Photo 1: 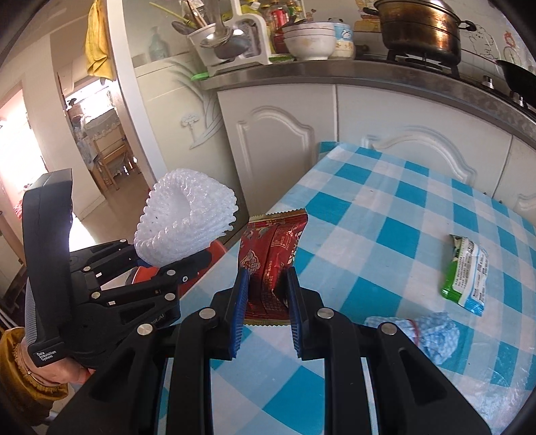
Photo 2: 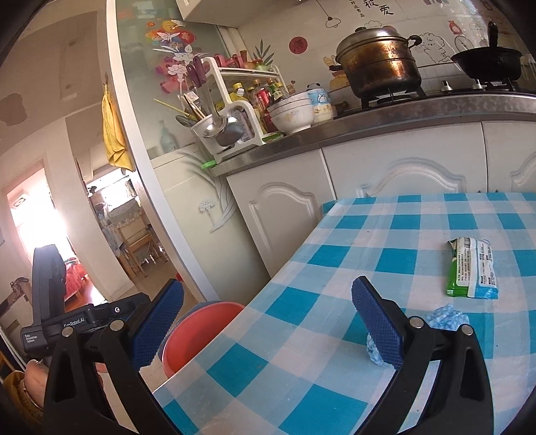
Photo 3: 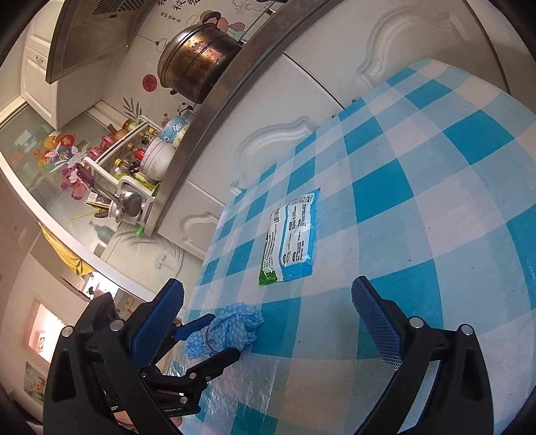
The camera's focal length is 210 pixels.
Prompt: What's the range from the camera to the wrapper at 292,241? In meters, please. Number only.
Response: 0.208

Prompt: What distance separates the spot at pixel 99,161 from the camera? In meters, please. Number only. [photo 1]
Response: 1.761

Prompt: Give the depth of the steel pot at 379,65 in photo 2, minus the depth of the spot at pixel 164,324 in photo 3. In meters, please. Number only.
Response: 0.315

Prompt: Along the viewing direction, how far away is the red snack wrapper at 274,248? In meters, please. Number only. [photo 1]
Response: 0.122

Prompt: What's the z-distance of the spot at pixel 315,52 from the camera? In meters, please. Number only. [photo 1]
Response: 0.356

